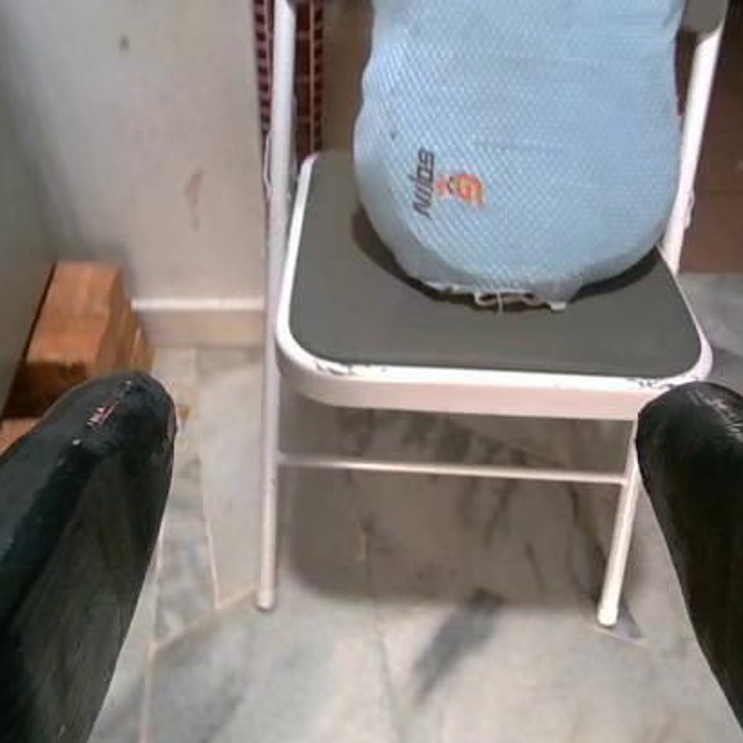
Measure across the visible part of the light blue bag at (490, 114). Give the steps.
Real span ~ 28.3 cm
Endpoints: (361, 106), (679, 128)
Apparent span = sqrt((679 - 361)**2 + (128 - 106)**2) = 319 px
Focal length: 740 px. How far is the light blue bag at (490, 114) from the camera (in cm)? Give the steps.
Distance = focal length * real span / apparent span = 740 * 28.3 / 319 = 65.6 cm
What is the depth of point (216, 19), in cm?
82.4
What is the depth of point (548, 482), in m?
1.006
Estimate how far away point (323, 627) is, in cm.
85.2
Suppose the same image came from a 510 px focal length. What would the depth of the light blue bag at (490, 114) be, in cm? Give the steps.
Distance = focal length * real span / apparent span = 510 * 28.3 / 319 = 45.2 cm
